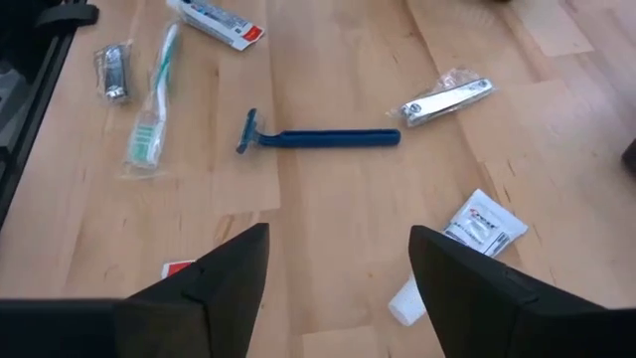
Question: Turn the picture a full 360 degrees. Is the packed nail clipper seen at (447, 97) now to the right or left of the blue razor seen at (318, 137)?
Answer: right

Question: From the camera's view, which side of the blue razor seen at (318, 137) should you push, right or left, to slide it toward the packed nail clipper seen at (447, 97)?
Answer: left

